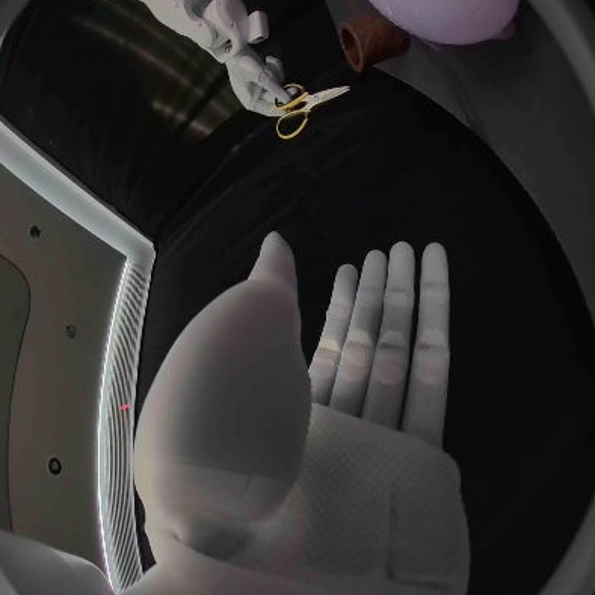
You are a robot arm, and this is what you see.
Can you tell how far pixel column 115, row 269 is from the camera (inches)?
Maybe 44 in.
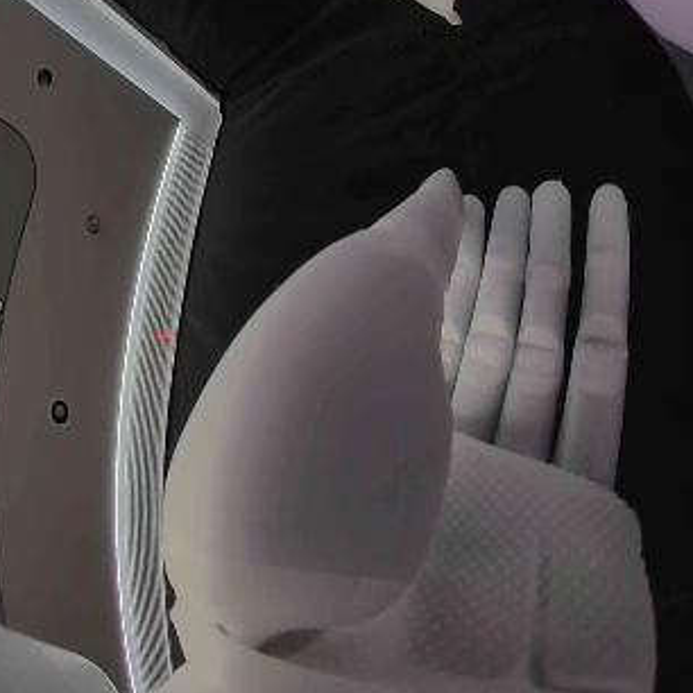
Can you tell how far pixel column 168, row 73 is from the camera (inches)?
Maybe 46 in.
